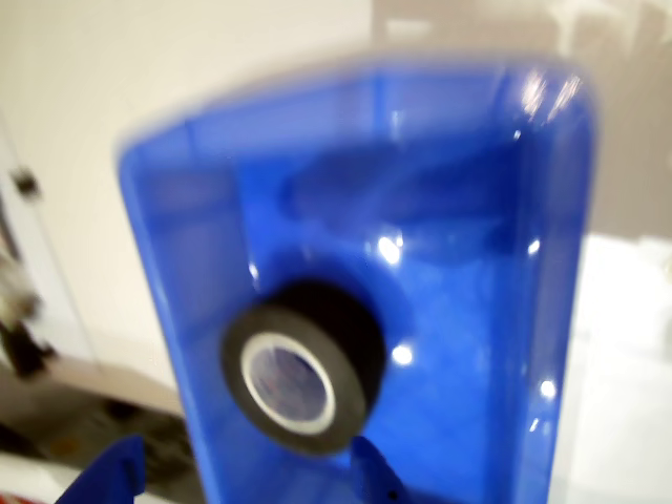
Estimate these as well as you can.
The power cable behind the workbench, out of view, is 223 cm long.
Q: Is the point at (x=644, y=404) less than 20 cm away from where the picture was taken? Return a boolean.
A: True
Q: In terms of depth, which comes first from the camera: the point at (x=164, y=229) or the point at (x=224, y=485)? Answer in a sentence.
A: Comparing how far the point at (x=164, y=229) and the point at (x=224, y=485) are from the camera, the nearer is the point at (x=164, y=229).
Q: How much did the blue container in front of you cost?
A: Can't tell from the photo
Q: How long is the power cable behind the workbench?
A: The power cable behind the workbench is 223 cm long.
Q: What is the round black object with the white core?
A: A roll of tape
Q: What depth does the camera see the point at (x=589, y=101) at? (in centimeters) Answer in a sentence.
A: The z-distance from the camera to the point at (x=589, y=101) is 11.1 cm.
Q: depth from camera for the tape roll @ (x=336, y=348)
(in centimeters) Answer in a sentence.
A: The camera's distance to the tape roll @ (x=336, y=348) comes out to 15.2 cm.
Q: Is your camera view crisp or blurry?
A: The view is blurry, with soft edges throughout.
